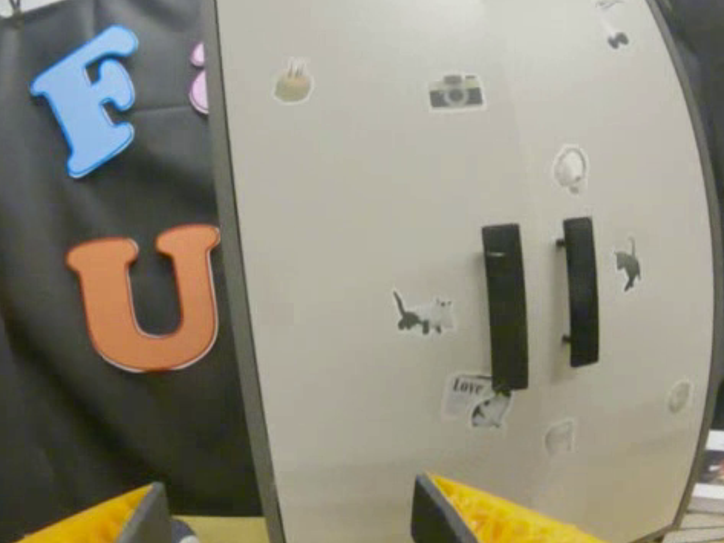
Which lies at a shorter distance from the camera: the spot at (x=559, y=191) or the spot at (x=189, y=539)?
The spot at (x=559, y=191)
What's the distance from my viewpoint to the sticker at (x=475, y=398), in cm?
42.9 centimeters
How far off is the spot at (x=31, y=436) from whoever took this picture, in cm?
79.8 centimeters
The spot at (x=447, y=377) is how far from the camera, in cm?
42.5 centimeters
Estimate the distance between the camera and the spot at (x=286, y=265). Use cm.
40.9 centimeters
Estimate how far the sticker at (x=475, y=398) lies from the spot at (x=447, y=377) in the physical scene. Use cm.
3.8 centimeters
